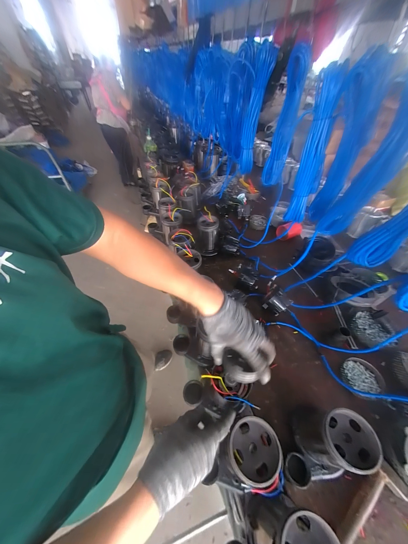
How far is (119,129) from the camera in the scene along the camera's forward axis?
7.347 ft

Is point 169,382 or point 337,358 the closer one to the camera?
point 337,358

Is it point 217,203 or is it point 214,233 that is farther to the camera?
point 217,203

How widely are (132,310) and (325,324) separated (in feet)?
4.142

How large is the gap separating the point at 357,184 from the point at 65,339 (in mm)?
663

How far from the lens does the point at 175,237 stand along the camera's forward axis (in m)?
0.717

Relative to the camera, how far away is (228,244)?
31.74 inches

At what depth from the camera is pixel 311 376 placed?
0.557 m

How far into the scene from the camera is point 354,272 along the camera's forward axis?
78.5 centimetres

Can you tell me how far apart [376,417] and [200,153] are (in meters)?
1.560

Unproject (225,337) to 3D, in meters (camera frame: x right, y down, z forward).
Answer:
(0.038, 0.118, 0.342)

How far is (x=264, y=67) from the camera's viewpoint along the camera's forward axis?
1.817ft

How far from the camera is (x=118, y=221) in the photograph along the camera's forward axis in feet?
1.139

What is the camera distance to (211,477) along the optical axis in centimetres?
39.1

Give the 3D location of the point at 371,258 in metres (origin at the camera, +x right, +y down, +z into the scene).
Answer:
(0.376, -0.030, 0.423)

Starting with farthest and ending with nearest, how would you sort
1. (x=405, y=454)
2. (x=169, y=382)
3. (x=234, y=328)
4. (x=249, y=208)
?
(x=169, y=382) > (x=249, y=208) > (x=405, y=454) > (x=234, y=328)

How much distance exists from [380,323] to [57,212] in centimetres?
90.5

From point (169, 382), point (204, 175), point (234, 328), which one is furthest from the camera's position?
point (204, 175)

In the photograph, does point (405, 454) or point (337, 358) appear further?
point (337, 358)

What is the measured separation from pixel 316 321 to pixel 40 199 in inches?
31.84

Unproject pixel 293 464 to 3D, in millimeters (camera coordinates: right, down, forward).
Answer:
(197, 425, 415)

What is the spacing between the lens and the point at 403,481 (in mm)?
403

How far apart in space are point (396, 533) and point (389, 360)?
371 millimetres
